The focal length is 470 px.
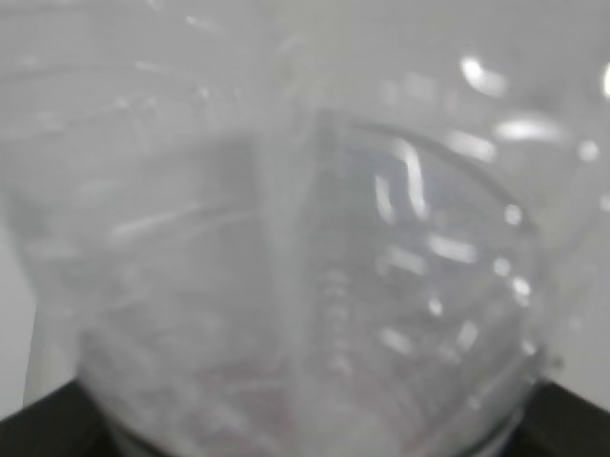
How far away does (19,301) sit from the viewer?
14.10 inches

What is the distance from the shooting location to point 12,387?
0.348m

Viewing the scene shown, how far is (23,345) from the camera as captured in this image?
36.3 cm
